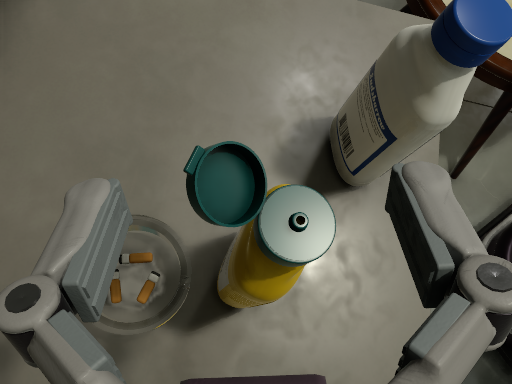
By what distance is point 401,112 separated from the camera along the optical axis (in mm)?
316

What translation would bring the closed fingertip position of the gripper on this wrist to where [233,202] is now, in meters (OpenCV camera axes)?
(-0.011, 0.006, 0.102)

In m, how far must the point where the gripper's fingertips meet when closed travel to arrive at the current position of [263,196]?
0.102

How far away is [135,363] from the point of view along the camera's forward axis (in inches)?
14.67

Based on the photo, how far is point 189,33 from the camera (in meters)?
0.468

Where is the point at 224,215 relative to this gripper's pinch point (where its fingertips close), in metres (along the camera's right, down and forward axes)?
(-0.015, 0.012, 0.099)

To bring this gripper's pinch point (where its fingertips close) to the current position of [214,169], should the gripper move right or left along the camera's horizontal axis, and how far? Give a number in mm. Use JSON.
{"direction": "left", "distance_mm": 20}

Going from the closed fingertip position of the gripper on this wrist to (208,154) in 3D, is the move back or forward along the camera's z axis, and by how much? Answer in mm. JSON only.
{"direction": "forward", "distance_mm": 94}

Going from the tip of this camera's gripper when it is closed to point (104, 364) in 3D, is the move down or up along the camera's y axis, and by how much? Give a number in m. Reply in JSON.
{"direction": "down", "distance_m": 0.031}

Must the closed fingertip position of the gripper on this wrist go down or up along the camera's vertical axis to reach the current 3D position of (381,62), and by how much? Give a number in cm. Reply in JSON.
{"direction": "up", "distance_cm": 9.8}

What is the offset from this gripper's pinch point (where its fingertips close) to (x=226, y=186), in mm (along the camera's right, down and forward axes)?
(-15, -2, 100)

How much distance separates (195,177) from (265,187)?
0.040 m

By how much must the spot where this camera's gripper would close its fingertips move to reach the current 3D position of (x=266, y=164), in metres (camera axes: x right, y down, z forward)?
(0.010, -0.027, 0.320)

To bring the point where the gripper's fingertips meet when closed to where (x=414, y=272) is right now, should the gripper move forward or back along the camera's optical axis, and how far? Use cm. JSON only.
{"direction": "back", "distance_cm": 2.0}

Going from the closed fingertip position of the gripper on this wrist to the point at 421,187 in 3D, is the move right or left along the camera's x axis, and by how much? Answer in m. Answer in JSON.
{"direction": "right", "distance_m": 0.039}

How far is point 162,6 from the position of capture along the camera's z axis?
1.547ft

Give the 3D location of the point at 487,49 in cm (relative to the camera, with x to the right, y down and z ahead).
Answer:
(13.2, -8.1, 25.4)

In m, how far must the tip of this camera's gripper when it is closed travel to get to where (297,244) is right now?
0.107

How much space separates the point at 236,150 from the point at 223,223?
3.9 cm

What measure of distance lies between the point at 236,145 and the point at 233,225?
3.9 centimetres
